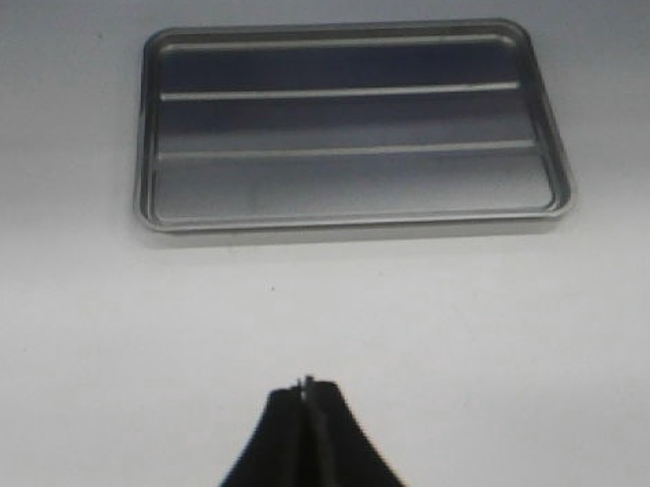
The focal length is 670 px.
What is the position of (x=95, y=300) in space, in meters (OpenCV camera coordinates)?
(-0.115, 0.028, 0.332)

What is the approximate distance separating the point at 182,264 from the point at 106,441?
94mm

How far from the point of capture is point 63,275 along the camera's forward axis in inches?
13.32

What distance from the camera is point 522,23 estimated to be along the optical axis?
1.451ft

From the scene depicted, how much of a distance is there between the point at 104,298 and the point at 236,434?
0.315 feet

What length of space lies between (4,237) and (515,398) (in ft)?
0.880

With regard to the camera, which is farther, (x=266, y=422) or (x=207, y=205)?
(x=207, y=205)

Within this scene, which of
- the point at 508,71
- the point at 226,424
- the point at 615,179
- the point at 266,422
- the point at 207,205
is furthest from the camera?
the point at 508,71

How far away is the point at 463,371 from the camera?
0.325m

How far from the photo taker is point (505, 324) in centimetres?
33.8

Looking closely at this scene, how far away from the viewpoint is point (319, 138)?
385mm

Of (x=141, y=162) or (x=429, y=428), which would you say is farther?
(x=141, y=162)

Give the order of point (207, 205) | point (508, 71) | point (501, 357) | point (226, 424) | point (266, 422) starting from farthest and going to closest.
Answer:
point (508, 71) → point (207, 205) → point (501, 357) → point (226, 424) → point (266, 422)

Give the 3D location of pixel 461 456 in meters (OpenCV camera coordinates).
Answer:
(0.061, 0.095, 0.305)

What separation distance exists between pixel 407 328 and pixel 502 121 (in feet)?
0.473

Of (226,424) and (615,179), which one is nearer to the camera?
(226,424)

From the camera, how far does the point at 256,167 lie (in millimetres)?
374

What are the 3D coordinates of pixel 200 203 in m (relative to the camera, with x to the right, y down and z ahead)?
(-0.067, -0.022, 0.361)

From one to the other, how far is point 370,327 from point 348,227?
5.7 centimetres

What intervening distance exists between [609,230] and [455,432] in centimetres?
14.3

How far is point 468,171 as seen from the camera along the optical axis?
38.1 cm

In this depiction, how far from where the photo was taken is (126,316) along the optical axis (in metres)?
0.329

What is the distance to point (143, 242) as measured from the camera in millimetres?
350
